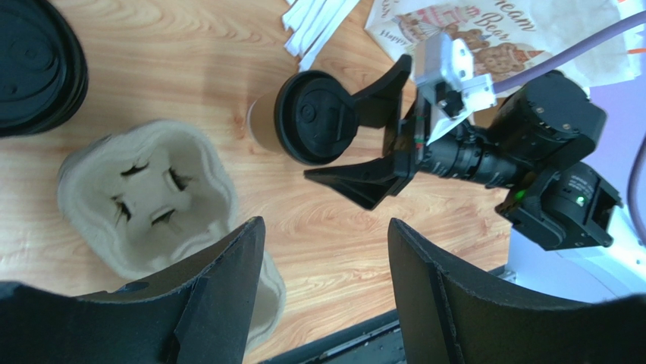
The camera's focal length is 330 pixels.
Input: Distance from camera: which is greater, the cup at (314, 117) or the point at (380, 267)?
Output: the point at (380, 267)
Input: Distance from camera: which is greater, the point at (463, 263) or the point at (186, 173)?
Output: the point at (186, 173)
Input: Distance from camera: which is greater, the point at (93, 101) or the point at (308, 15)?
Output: the point at (308, 15)
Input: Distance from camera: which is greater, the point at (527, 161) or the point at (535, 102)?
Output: the point at (527, 161)
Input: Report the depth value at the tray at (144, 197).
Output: about 262 millimetres
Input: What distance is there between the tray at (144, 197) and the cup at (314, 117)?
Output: about 156 millimetres
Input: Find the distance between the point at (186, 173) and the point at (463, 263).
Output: about 234 millimetres
